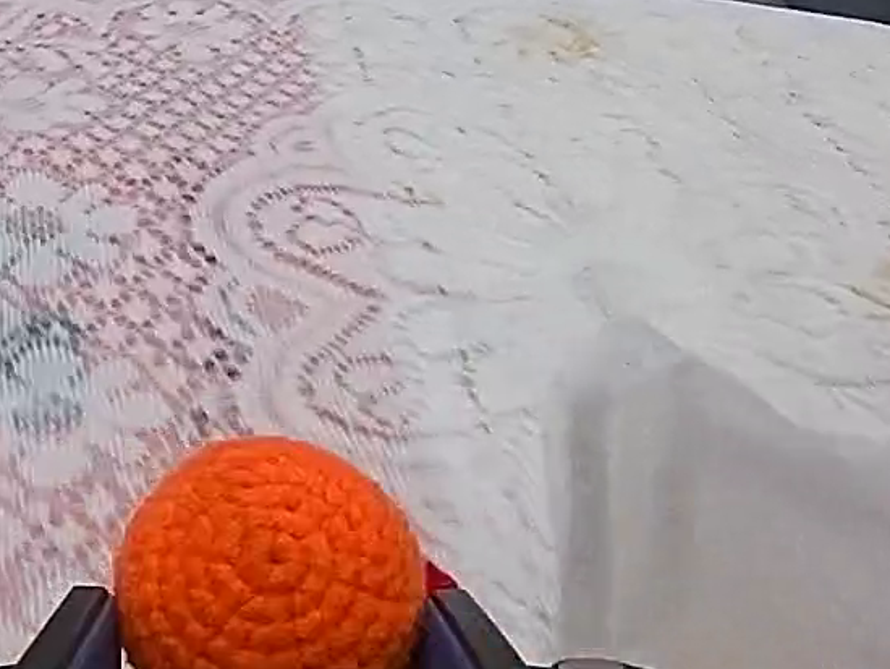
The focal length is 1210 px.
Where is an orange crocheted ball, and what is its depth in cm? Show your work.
Position in the image: (269, 587)
Edge pixels: (112, 554), (423, 624)
Size in pixels = √((423 − 112)² + (624 − 554)²) = 319 px
Actual size ≈ 3.8 cm
Depth = focal length × actual size ÷ size in pixels = 1210 × 3.8 ÷ 319 = 14.4 cm
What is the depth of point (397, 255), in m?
0.347
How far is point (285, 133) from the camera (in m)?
0.392
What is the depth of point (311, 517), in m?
0.136
